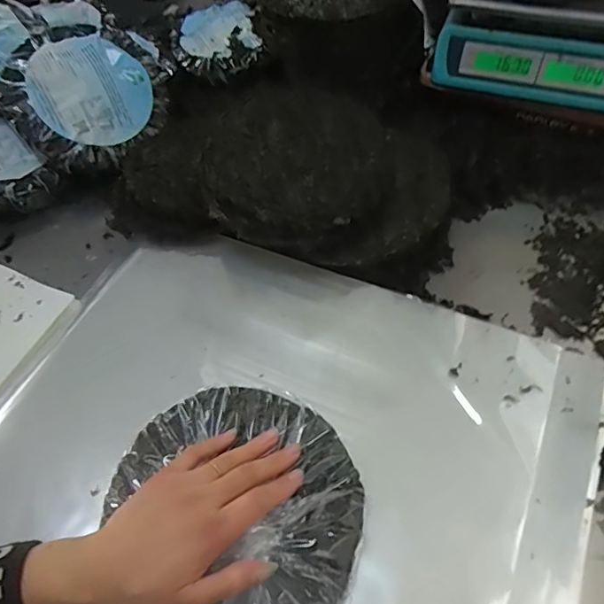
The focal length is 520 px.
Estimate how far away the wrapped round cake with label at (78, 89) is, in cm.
67.2
